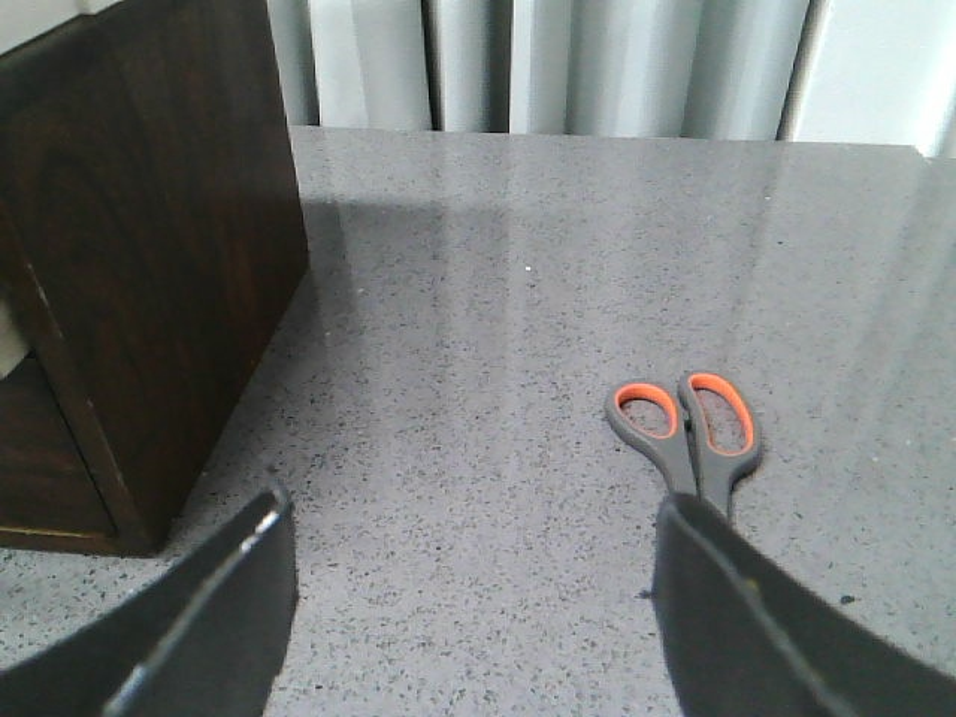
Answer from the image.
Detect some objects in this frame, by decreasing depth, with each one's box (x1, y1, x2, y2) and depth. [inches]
gray and orange scissors: [605, 372, 762, 517], 14.2 in
dark brown wooden cabinet: [0, 0, 308, 554], 11.9 in

